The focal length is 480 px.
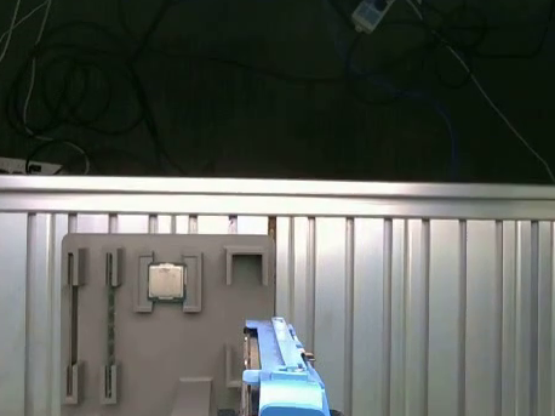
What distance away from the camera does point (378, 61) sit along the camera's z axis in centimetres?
136.7

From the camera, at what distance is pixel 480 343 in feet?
1.620

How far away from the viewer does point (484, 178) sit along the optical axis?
54.31 inches

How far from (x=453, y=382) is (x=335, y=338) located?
132 mm

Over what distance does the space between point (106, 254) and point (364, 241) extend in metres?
0.254

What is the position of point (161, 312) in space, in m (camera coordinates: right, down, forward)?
(-0.112, 0.101, 0.455)

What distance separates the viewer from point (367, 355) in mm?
481

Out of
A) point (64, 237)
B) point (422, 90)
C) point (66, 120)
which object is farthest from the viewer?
point (422, 90)

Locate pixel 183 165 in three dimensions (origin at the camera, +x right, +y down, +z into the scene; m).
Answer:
(-0.255, -0.113, 1.299)

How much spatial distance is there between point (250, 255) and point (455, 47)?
3.833ft

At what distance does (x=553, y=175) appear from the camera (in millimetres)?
1399

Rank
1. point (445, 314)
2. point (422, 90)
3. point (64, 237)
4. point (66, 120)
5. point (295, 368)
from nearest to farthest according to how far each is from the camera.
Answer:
point (295, 368) < point (64, 237) < point (445, 314) < point (66, 120) < point (422, 90)

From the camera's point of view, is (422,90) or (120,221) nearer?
(120,221)

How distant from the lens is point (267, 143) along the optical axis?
1323mm

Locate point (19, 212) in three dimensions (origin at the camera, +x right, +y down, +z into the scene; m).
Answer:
(-0.253, 0.005, 0.459)

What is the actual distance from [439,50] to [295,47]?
0.405 meters

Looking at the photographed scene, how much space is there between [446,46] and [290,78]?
450mm

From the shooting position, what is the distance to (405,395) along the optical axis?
1.579ft

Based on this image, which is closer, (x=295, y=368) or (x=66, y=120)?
(x=295, y=368)

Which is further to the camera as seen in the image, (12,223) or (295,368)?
(12,223)

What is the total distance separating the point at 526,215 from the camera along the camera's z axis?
51.0 cm

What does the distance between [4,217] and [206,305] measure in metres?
0.216

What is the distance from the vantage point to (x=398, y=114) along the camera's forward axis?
1.365m
